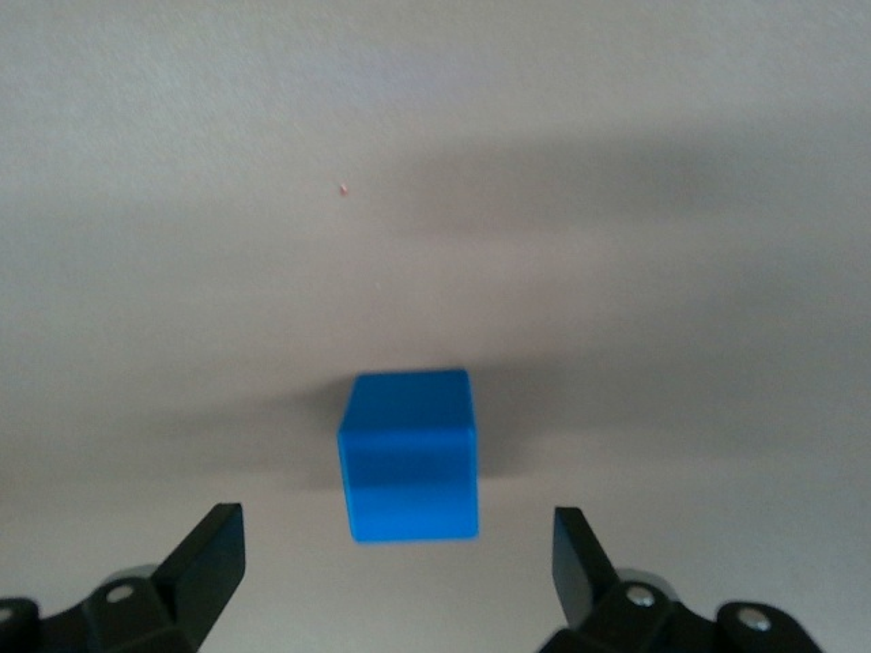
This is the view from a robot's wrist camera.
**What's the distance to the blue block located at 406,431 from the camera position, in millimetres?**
Roughly 184 mm from the viewpoint.

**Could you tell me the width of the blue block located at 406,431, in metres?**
Something like 0.047 m.

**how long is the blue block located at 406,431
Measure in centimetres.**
I'd guess 6.7 cm.

